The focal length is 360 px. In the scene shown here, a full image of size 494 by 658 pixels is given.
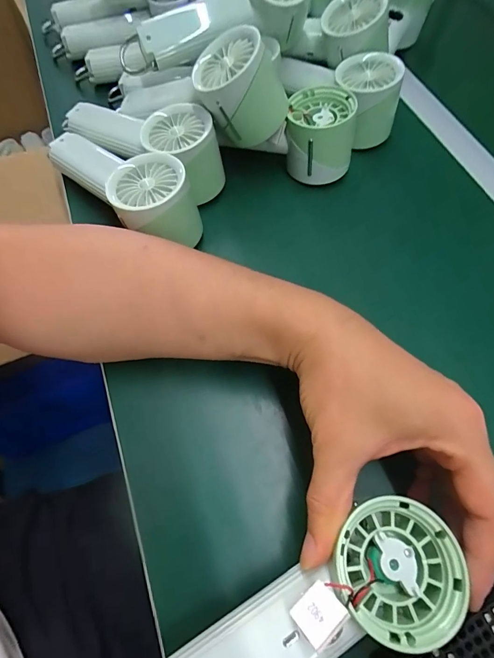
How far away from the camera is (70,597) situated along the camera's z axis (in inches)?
13.53

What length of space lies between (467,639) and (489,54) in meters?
1.043

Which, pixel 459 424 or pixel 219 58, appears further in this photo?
pixel 219 58

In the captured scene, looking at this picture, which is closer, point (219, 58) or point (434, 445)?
point (434, 445)

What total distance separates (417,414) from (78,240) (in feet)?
0.750

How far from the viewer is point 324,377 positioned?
19.2 centimetres

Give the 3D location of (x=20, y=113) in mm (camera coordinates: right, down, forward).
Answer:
(-502, -479, 790)

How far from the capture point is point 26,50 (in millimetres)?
624

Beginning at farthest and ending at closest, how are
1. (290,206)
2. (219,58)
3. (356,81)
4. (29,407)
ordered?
1. (29,407)
2. (290,206)
3. (356,81)
4. (219,58)

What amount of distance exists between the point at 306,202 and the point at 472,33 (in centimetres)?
72.4

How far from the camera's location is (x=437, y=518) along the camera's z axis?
181 millimetres

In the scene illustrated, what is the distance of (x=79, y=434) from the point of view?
920 millimetres

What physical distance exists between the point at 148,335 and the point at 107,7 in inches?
18.02

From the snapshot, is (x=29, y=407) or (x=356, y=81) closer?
(x=356, y=81)

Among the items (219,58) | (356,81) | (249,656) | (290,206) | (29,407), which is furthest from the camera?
(29,407)

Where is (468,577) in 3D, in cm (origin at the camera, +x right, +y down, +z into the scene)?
(10.6, 11.8, 17.0)

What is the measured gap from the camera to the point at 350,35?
0.340 metres

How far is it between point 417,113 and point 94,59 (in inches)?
14.34

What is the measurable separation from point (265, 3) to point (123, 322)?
0.321m

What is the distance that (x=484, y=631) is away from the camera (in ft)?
0.644

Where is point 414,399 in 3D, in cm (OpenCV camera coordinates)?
(8.3, 3.5, 17.5)

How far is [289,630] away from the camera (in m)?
0.173

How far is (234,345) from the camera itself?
221mm
